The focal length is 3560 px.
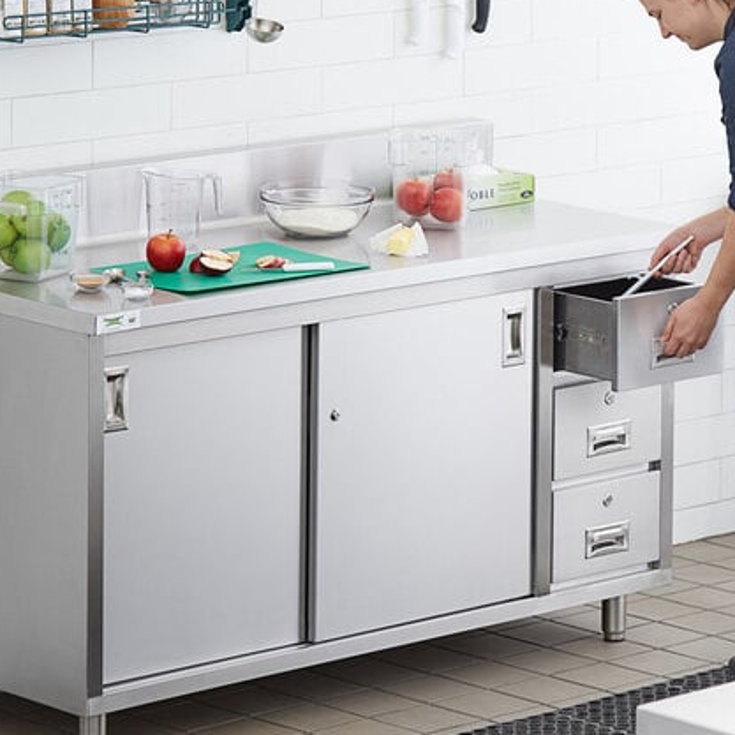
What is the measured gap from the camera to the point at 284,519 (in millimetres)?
7108

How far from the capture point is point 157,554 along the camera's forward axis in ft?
22.4

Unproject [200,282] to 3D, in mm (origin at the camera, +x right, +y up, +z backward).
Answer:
(-326, 165, -6918)

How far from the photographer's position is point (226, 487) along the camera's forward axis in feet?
22.8

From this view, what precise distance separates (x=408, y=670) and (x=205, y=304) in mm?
1393

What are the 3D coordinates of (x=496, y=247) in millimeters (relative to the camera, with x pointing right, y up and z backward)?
(274, 255, -7566)

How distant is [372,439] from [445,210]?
2.59 ft

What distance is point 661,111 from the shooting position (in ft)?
29.8

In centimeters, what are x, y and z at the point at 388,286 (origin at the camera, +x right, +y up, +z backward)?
(4, 16, -718)

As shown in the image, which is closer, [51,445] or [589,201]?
[51,445]

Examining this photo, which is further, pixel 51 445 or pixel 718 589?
pixel 718 589

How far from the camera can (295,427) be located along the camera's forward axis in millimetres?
7083

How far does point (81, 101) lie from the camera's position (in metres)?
7.45

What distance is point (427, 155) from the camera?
26.3ft

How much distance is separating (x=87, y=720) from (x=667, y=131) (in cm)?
292

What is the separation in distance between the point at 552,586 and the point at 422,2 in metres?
1.42

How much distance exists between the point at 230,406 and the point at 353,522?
0.47 metres

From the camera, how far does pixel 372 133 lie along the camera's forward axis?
26.7 ft

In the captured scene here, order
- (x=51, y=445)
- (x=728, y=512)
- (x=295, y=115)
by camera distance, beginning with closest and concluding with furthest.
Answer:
(x=51, y=445)
(x=295, y=115)
(x=728, y=512)

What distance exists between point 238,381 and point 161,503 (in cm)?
30

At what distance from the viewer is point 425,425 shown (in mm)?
7373

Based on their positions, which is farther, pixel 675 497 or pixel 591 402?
pixel 675 497

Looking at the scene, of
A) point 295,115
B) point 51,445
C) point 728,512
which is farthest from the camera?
point 728,512
